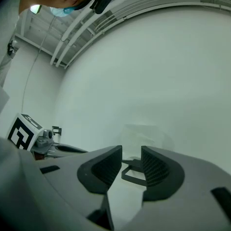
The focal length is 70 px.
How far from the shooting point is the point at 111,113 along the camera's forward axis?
0.387m

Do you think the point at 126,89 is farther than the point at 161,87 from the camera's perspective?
Yes

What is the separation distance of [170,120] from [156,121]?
50mm

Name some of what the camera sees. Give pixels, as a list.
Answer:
- roll [143,135]

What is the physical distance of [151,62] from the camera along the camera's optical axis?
0.292 meters

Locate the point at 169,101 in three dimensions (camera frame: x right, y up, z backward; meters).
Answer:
(0.196, 0.050, -0.223)

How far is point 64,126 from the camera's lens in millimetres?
810

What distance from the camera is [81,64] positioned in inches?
38.27

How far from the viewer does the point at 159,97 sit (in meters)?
0.250

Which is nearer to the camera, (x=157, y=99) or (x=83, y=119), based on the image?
(x=157, y=99)

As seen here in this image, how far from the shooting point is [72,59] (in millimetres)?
1367

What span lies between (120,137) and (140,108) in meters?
0.156

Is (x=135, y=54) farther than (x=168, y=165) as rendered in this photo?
Yes

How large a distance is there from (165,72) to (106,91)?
33.8 cm

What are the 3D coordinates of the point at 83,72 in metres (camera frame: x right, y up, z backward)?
(-0.407, 0.502, -0.797)

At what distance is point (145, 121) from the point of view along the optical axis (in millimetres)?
270

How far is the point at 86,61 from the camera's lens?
2.832ft

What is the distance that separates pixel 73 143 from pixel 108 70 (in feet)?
2.135
